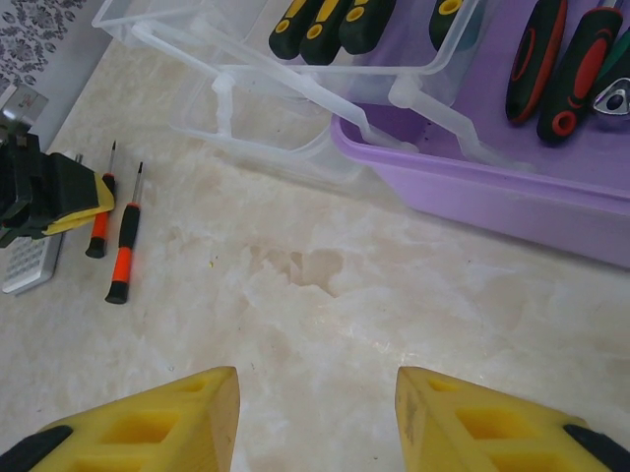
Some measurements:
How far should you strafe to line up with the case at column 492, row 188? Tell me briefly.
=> About 2.3 in to the right, I think.
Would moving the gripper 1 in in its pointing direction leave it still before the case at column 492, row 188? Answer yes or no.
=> Yes
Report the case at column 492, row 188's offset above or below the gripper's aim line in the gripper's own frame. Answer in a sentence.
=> Go 1.2 in up.
